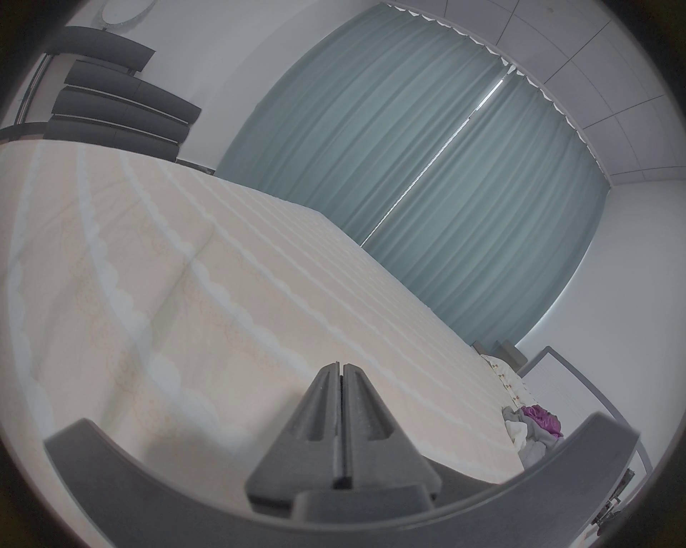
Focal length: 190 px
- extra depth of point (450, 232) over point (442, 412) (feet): 3.3
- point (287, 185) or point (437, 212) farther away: point (287, 185)
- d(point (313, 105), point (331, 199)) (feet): 3.0
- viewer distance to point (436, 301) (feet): 4.4
